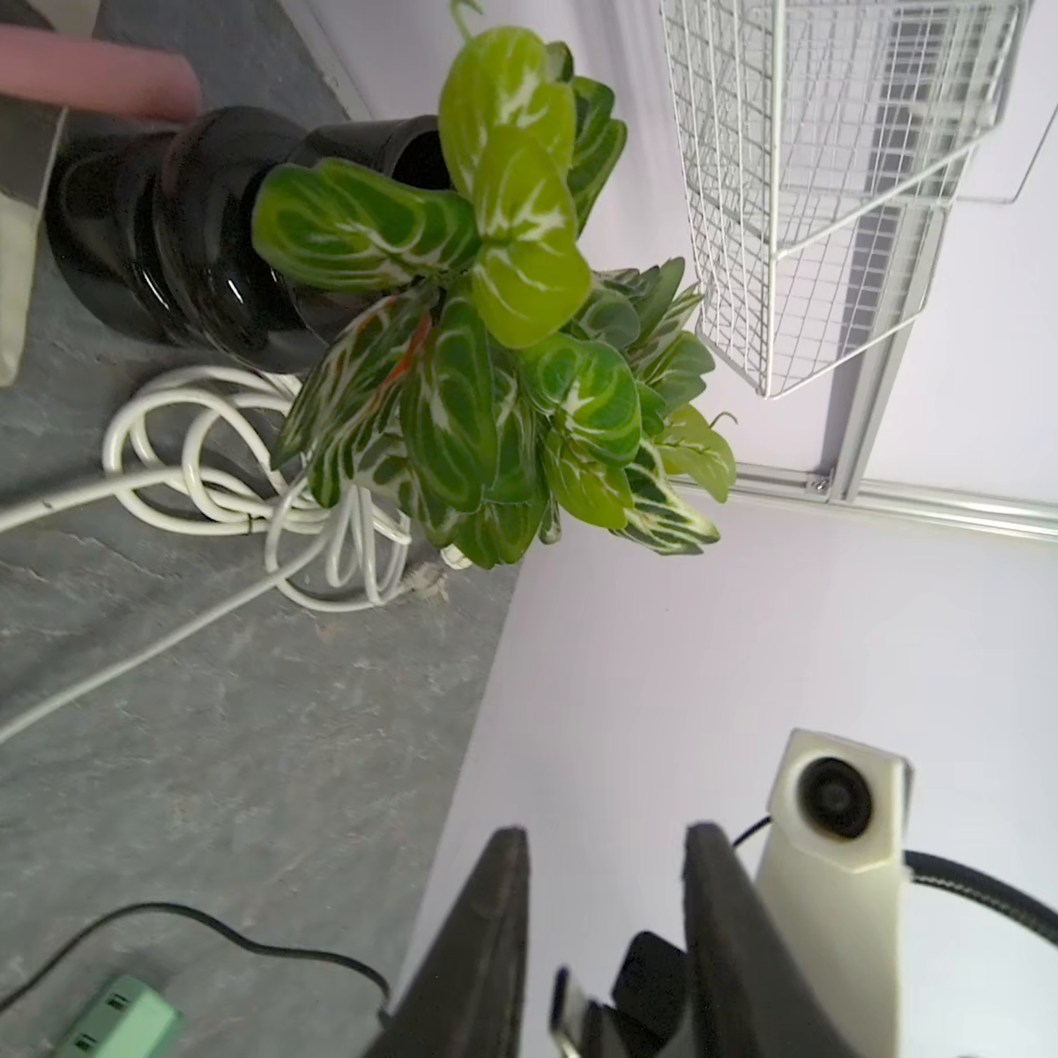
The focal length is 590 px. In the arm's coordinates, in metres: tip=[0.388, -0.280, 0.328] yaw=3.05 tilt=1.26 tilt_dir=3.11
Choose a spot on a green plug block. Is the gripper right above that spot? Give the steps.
Green plug block: at (144, 1016)
Where the gripper would land: left of the image
Offset right in the image ≈ 0.049 m
Offset up in the image ≈ -0.281 m
Image right, in the arm's axes = (cos(yaw), sin(yaw)) = (cos(3.05), sin(3.05)) = (-0.996, 0.091)
Image up, in the arm's axes = (-sin(yaw), cos(yaw)) = (-0.091, -0.996)
Move = offset right × image right + offset up × image up = 0.049 × (-0.996, 0.091) + (-0.281) × (-0.091, -0.996) = (-0.023, 0.284) m
Goal = tip + move = (0.388, -0.280) + (-0.023, 0.284) = (0.365, 0.004) m
Length of the move = √((-0.023)² + 0.284²) = 0.285 m
Lined up (within 0.02 m)? 0.285 ≥ 0.02, so no
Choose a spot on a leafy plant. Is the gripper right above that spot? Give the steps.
Leafy plant: at (491, 402)
Where the gripper would land: left of the image
Offset right in the image ≈ 0.056 m
Offset up in the image ≈ 0.054 m
Image right, in the arm's axes = (cos(yaw), sin(yaw)) = (cos(3.05), sin(3.05)) = (-0.996, 0.091)
Image up, in the arm's axes = (-sin(yaw), cos(yaw)) = (-0.091, -0.996)
Move = offset right × image right + offset up × image up = 0.056 × (-0.996, 0.091) + 0.054 × (-0.091, -0.996) = (-0.061, -0.049) m
Goal = tip + move = (0.388, -0.280) + (-0.061, -0.049) = (0.327, -0.329) m
Length of the move = √((-0.061)² + (-0.049)²) = 0.078 m
Lined up (within 0.02 m)? 0.078 ≥ 0.02, so no
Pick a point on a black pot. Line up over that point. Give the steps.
Black pot: at (150, 196)
Where the gripper would land: left of the image
Offset right in the image ≈ 0.146 m
Offset up in the image ≈ 0.103 m
Image right, in the arm's axes = (cos(yaw), sin(yaw)) = (cos(3.05), sin(3.05)) = (-0.996, 0.091)
Image up, in the arm's axes = (-sin(yaw), cos(yaw)) = (-0.091, -0.996)
Move = offset right × image right + offset up × image up = 0.146 × (-0.996, 0.091) + 0.103 × (-0.091, -0.996) = (-0.155, -0.089) m
Goal = tip + move = (0.388, -0.280) + (-0.155, -0.089) = (0.233, -0.369) m
Length of the move = √((-0.155)² + (-0.089)²) = 0.179 m
Lined up already (within 0.02 m)? 0.179 ≥ 0.02, so no
